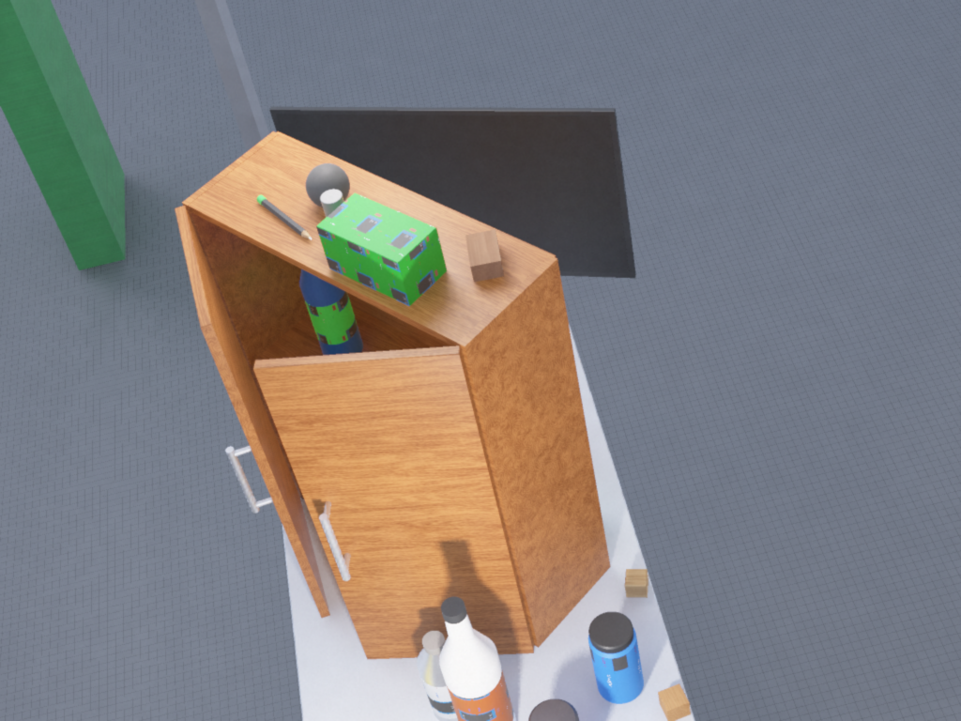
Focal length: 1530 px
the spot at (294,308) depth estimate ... 2.26 m
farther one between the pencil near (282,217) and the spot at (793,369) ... the spot at (793,369)
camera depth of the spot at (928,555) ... 3.13 m
